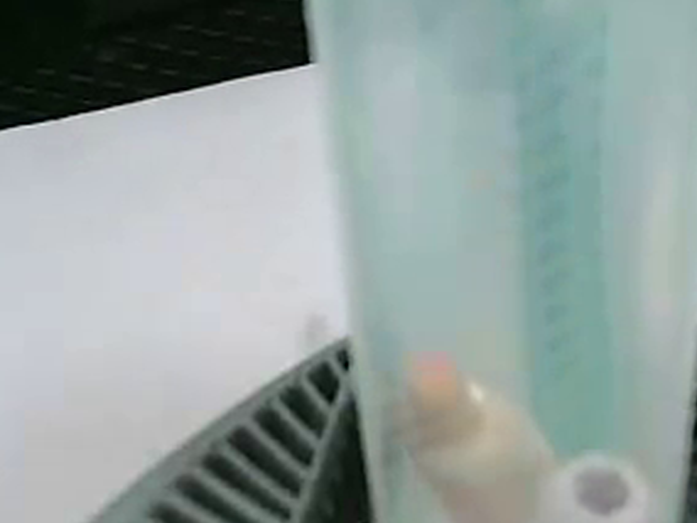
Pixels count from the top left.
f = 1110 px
Q1. whether pixel (x=290, y=298) is farther from the viewer than pixel (x=1, y=187)
True or false?
A1. false

Q2. whether pixel (x=281, y=180) is farther from the viewer than pixel (x=168, y=430)
True or false?
A2. true

Q3. what is distance between pixel (x=1, y=187) and pixel (x=281, y=180)
Measure in centimetres.
A3. about 11.2 cm

Q4. If I drew a straight line from pixel (x=290, y=298) to pixel (x=173, y=224), how long would it be? Measure in centimetres.
A4. about 6.5 cm

Q5. Tell me the distance between the camera and pixel (x=23, y=305). Measure in centimetres.
A5. about 37.1 cm

